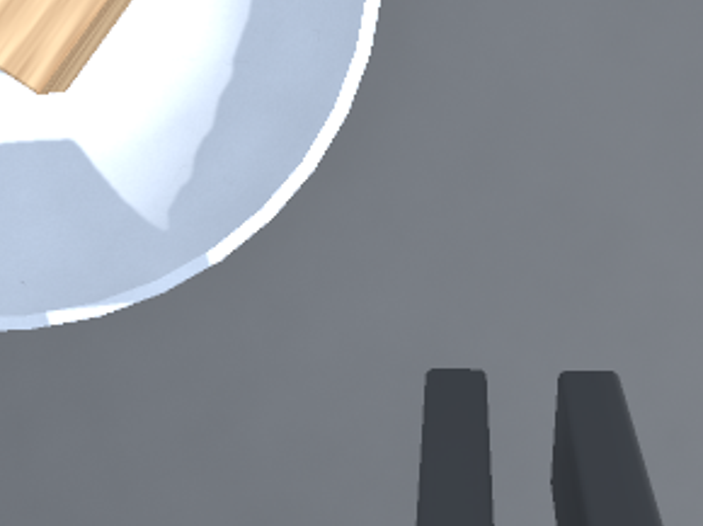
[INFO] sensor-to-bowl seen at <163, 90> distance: 22.0 cm.
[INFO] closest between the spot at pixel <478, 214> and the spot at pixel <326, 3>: The spot at pixel <326, 3>.
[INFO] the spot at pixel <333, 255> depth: 24.0 cm.
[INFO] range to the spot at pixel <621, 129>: 24.2 cm.
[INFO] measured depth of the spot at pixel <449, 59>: 23.2 cm.
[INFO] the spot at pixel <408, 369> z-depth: 25.0 cm.
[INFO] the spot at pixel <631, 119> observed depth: 24.2 cm.
